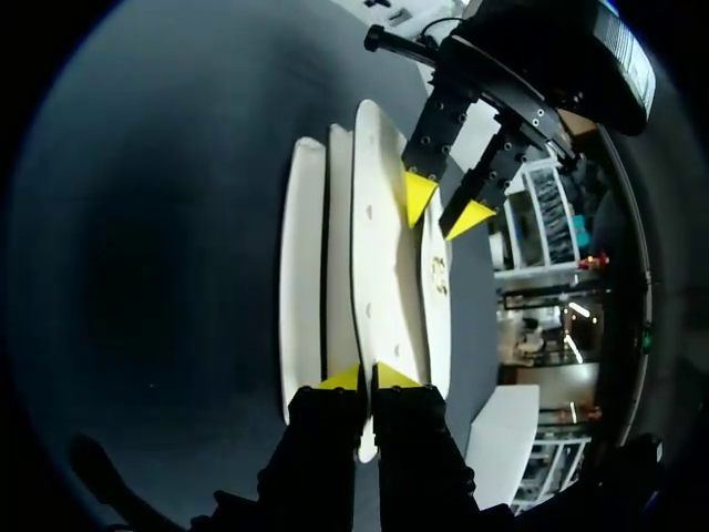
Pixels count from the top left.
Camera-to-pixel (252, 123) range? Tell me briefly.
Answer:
Looks like 122 millimeters.
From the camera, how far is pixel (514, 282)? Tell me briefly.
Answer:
Somewhere near 2142 millimeters.
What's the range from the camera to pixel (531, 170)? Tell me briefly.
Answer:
Its depth is about 2004 millimeters.
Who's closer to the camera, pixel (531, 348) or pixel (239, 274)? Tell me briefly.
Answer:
Pixel (239, 274) is nearer.
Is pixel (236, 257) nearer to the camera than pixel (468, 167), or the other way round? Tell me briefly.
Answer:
The nearer one is pixel (236, 257).
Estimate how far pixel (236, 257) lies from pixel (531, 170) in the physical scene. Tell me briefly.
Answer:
Just about 2967 millimeters.
